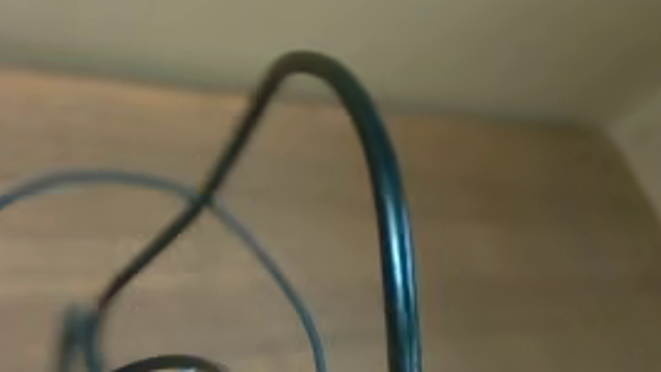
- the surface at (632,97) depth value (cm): 97
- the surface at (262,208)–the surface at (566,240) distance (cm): 36
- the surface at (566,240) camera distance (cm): 83
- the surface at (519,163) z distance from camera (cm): 87
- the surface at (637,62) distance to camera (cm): 90
